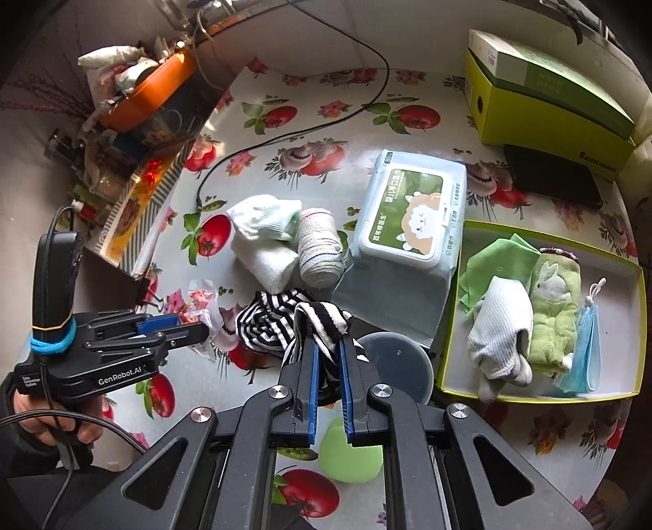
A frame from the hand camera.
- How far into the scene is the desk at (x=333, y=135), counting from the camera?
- Roughly 13.0 in.
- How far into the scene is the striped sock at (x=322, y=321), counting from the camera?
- Roughly 4.5 in.
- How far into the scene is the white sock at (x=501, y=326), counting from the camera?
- Roughly 5.6 in.
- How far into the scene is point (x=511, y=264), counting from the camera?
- Roughly 6.8 in.
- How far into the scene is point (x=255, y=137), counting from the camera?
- Roughly 15.2 in.
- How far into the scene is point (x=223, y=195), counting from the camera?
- Roughly 14.1 in.
